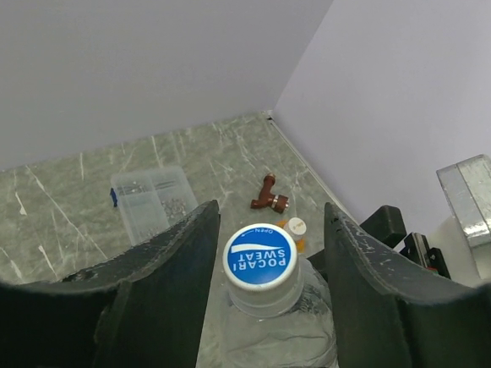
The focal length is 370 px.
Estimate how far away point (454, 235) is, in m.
0.19
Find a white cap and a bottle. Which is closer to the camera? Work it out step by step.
White cap: pixel (261, 266), depth ≈ 13.7 cm
Bottle: pixel (278, 330), depth ≈ 16.2 cm
Compare the depths: 13.7 < 16.2
Answer: white cap
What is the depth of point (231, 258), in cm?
14.0
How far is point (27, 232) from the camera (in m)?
0.58
